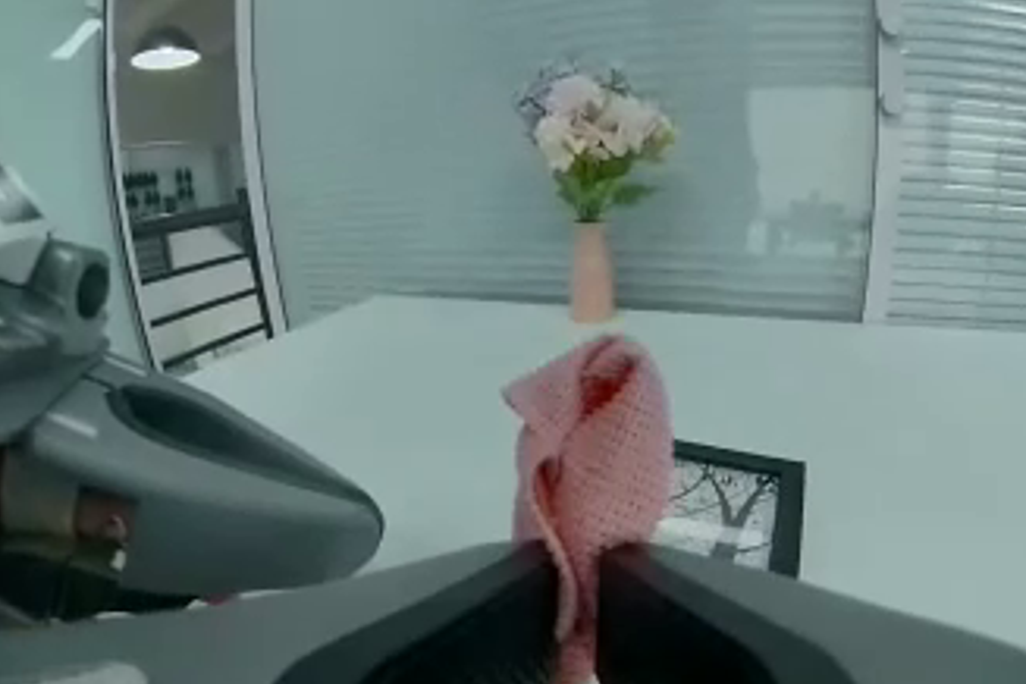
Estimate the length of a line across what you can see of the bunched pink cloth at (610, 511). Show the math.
Physical span ≈ 3.5 cm
Edges: (517, 520), (667, 507)
Span in pixels = sqrt((667 - 517)^2 + (520 - 507)^2) = 151 px
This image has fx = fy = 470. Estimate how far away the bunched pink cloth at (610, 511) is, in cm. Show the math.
Distance = focal length * physical span / span in pixels = 470 * 3.5 / 151 = 10.9 cm
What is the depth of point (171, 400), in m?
0.129
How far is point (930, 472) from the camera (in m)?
0.273
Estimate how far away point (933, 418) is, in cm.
33.5
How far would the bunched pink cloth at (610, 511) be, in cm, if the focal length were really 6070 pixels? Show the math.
Distance = focal length * physical span / span in pixels = 6070 * 3.5 / 151 = 140.7 cm
